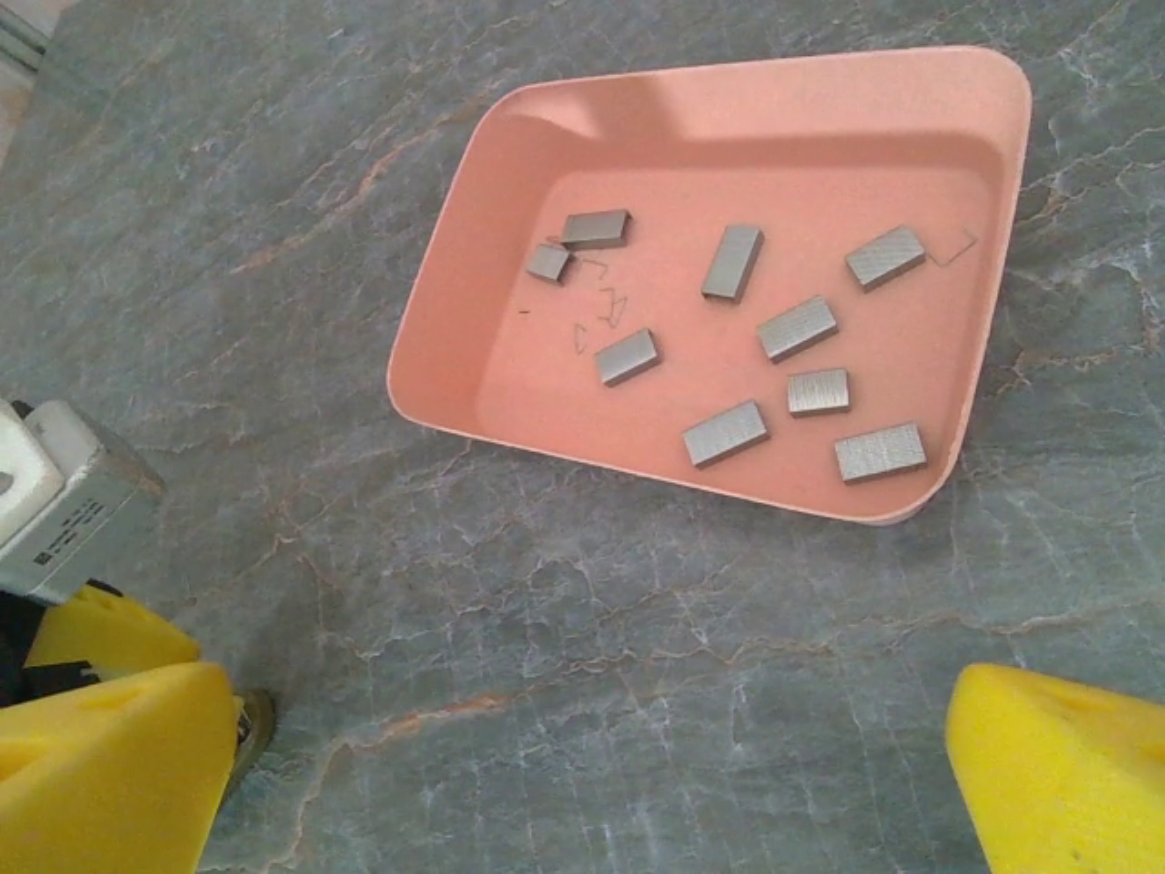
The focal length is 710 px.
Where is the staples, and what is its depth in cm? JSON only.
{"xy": [734, 263], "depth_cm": 24.0}
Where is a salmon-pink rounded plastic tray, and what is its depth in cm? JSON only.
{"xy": [783, 146], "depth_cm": 23.9}
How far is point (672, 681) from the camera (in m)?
0.216
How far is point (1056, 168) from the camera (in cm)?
20.9
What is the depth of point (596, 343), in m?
0.263
